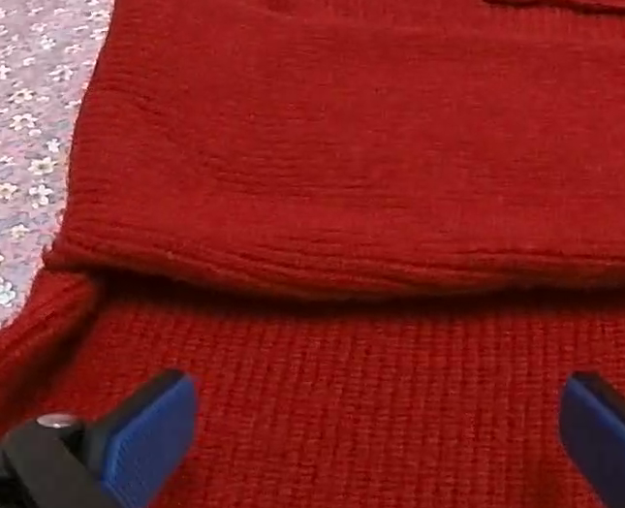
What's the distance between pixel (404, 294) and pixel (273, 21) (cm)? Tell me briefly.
Straight-line distance, pixel (404, 294) to pixel (273, 21): 14.2cm.
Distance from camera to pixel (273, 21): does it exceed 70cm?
No
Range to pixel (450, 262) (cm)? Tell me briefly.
In this image, the depth of pixel (450, 262) is roughly 19.6cm.
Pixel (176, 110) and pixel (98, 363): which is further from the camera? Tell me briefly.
Given pixel (176, 110) and pixel (98, 363), the farther one from the lens is pixel (176, 110).
